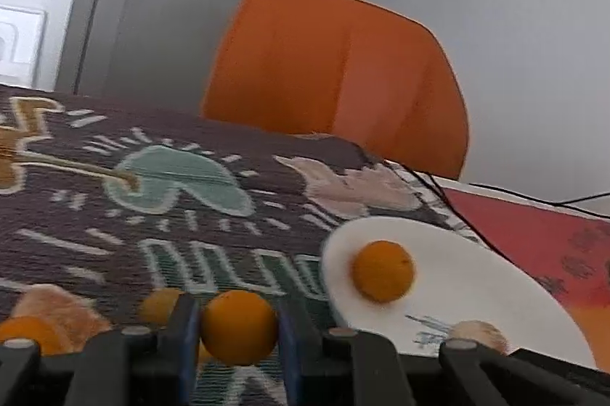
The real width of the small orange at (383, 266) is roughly 4.1 centimetres.
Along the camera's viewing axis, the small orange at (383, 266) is 34.0 centimetres out.
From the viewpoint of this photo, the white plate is 38.4 centimetres away.
